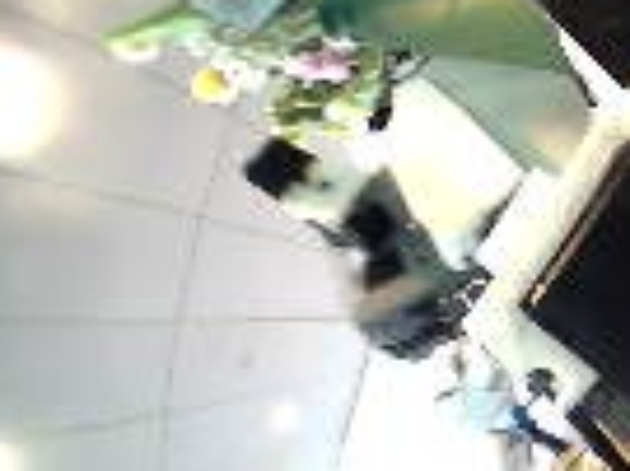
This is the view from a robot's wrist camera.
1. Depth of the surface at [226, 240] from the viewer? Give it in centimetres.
223.5 centimetres.
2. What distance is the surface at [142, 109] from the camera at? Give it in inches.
66.5 inches.
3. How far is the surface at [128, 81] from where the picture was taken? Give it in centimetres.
159.3 centimetres.
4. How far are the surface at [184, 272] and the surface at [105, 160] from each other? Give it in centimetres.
74.8 centimetres.
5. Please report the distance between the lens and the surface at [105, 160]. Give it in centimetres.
157.2 centimetres.
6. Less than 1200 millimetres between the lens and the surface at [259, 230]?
No.
